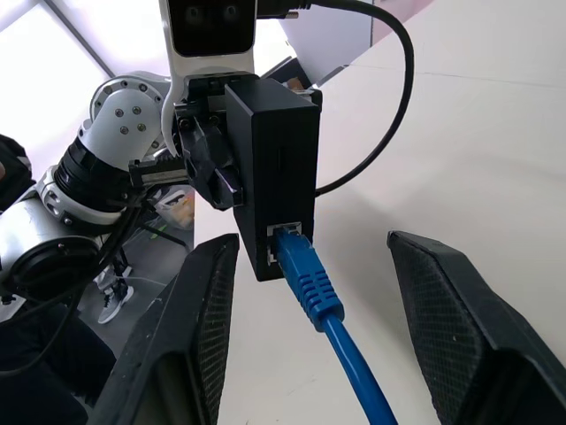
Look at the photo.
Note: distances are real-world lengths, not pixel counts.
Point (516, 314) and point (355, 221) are 24 centimetres apart.
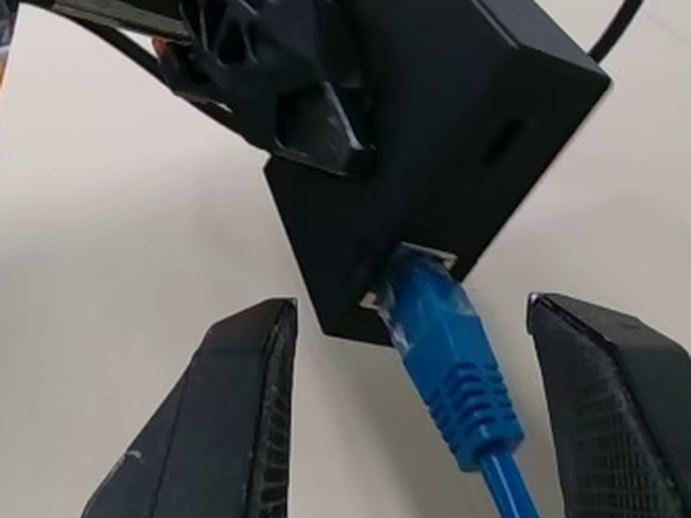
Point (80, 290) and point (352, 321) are 22 centimetres apart.
